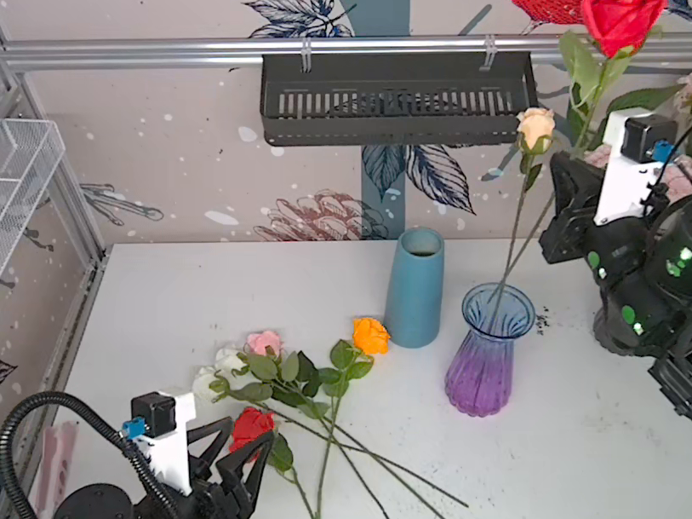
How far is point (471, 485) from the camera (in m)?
0.919
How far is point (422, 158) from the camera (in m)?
1.165
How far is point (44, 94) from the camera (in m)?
1.040
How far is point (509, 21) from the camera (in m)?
0.964
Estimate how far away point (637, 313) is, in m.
0.499
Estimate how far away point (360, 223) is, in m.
1.265
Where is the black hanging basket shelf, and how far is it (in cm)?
(370, 95), 110.3 cm
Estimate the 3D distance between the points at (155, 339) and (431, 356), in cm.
48.7
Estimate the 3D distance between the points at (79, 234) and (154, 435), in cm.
83.5
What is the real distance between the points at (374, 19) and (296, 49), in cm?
13.4
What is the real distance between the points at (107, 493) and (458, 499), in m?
0.565
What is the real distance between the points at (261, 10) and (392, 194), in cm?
41.9
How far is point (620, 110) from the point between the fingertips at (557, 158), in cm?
11.0
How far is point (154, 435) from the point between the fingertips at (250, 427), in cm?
13.3
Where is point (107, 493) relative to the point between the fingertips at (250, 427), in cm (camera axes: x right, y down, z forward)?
-8.1, 1.6, -16.9
